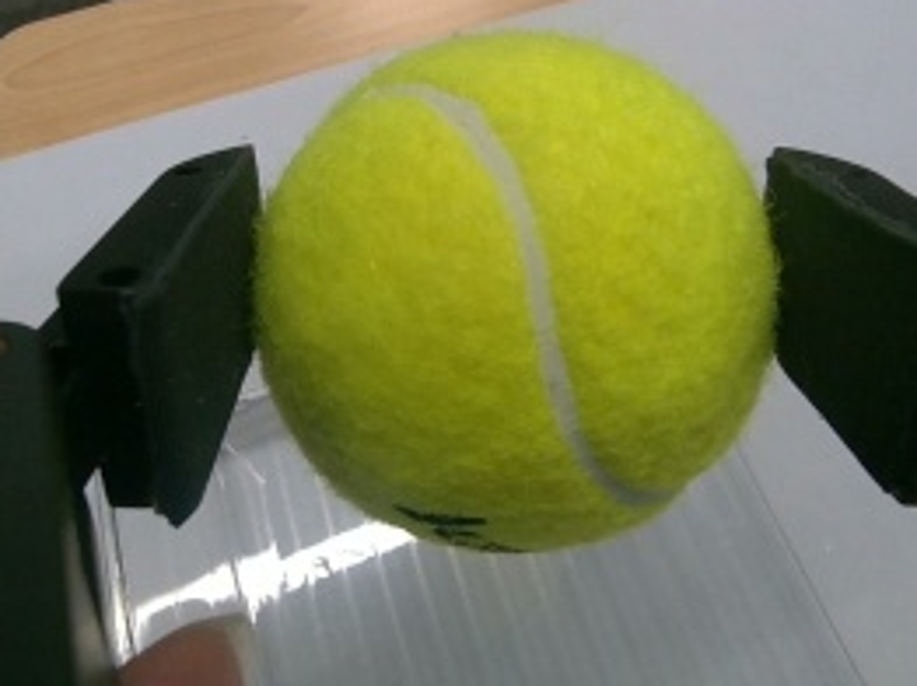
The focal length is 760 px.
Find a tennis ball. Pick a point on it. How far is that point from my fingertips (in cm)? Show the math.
Where the fingertips would meet: pixel (495, 233), depth ~ 10.8 cm
Tennis ball: pixel (516, 264), depth ~ 6.4 cm
Forward = object depth - fingertip depth = 6.4 - 10.8 = -4.4 cm
Right of the fingertips ~ 0.0 cm
Down from the fingertips ~ 0.4 cm
Total distance = sqrt(forward**2 + right**2 + down**2) = sqrt((-4.4)**2 + 0.0**2 + 0.4**2) = 4.4 cm
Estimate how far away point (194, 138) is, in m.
0.295
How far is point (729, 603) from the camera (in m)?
0.206
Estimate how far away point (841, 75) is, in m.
0.300
